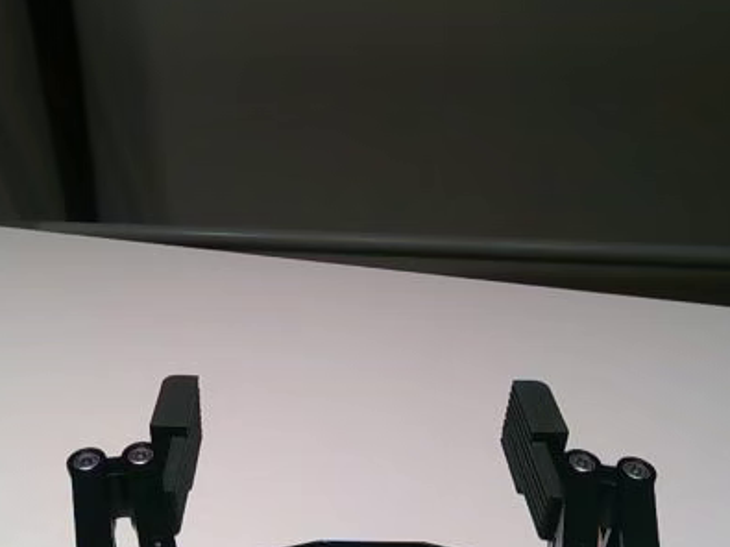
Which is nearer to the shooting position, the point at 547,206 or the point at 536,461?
the point at 536,461

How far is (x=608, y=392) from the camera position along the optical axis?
0.364m

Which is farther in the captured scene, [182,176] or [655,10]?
[182,176]

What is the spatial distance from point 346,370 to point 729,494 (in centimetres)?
17.6

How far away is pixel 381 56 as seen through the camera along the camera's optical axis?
872mm

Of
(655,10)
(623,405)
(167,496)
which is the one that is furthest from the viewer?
(655,10)

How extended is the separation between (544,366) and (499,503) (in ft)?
0.346

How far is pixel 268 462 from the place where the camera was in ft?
1.008

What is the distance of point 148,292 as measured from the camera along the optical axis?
17.03 inches

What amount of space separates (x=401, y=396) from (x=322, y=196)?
0.631 metres

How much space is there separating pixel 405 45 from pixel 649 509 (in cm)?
79.2

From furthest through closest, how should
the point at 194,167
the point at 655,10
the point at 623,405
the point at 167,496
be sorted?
the point at 194,167, the point at 655,10, the point at 623,405, the point at 167,496

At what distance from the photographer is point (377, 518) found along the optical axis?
0.926 feet

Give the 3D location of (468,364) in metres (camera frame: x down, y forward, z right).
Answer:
(0.047, 0.380, 0.053)

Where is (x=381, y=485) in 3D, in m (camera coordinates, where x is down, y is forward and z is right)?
(0.088, 0.299, 0.007)

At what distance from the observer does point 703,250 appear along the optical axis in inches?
30.93

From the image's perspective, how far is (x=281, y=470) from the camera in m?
0.304

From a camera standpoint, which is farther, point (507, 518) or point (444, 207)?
point (444, 207)

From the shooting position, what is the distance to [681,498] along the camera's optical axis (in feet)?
0.987

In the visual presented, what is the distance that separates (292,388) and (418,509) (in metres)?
0.095

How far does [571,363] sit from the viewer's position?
0.384 meters

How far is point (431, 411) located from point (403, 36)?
0.619 meters

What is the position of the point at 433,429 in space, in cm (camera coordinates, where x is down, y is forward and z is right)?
(7.1, 33.1, 3.1)
